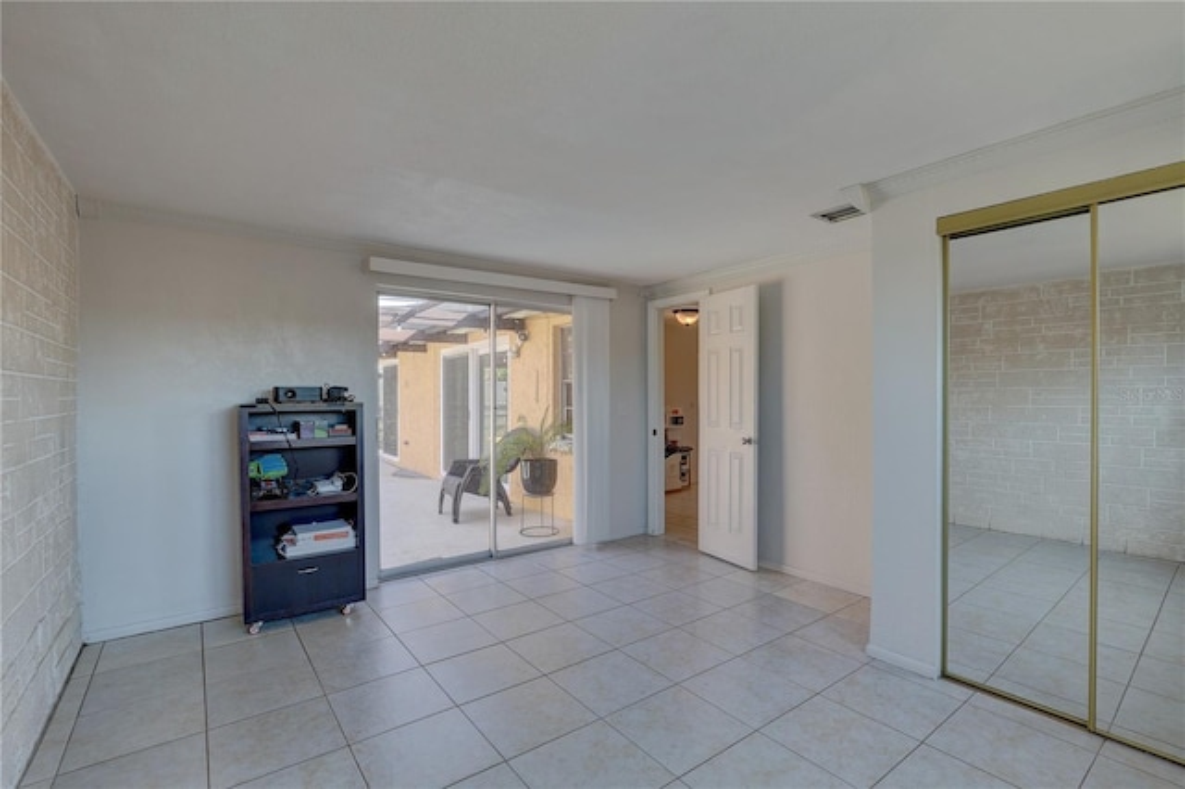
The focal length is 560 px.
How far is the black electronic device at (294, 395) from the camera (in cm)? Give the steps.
Edge pixels: (272, 394), (323, 394)
Actual span ≈ 31.3 cm
Span in the image = 323 − 272 = 51 px
Depth = focal length × actual span / span in the image = 560 × 31.3 / 51 = 343.7 cm
